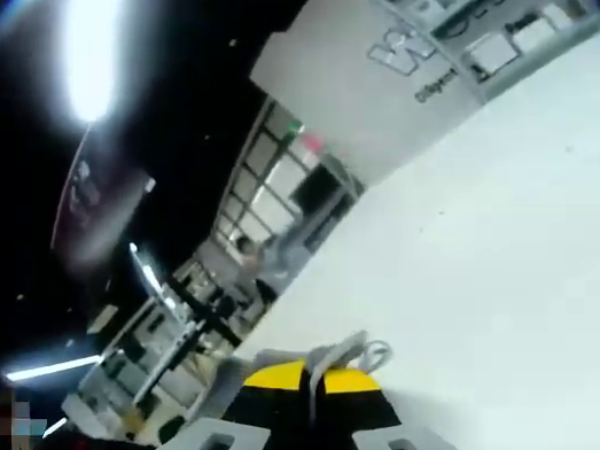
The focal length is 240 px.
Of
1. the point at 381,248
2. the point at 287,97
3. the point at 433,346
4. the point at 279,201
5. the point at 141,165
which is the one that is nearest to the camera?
the point at 433,346

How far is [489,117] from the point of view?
1.406 ft

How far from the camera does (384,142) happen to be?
8.064ft

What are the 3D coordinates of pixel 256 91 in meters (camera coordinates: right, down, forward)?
(-0.645, -1.996, 3.182)

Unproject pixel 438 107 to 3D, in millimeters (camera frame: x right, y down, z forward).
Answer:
(1352, -1215, 1934)

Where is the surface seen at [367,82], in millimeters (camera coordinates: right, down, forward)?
(690, -1527, 2180)

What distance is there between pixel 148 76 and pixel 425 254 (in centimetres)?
268.6

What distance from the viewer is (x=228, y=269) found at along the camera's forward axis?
5727mm

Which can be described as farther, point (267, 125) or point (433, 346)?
point (267, 125)

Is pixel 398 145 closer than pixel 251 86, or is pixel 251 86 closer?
pixel 398 145

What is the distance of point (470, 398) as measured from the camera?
0.267 feet

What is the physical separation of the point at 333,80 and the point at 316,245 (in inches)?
71.18

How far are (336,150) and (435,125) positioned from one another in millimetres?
1173

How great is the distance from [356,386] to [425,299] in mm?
147

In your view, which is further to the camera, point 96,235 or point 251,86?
point 251,86

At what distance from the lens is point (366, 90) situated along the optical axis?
223.5 cm

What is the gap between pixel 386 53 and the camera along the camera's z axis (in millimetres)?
1897

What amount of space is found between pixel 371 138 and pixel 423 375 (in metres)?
2.704

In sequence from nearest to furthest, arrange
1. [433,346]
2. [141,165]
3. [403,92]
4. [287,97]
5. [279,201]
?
[433,346] < [141,165] < [403,92] < [287,97] < [279,201]

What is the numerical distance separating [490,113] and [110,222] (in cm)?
105.6

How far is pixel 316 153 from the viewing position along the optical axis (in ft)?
8.829

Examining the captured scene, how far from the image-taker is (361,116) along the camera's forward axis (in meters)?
2.421

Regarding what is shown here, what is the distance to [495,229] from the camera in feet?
0.581
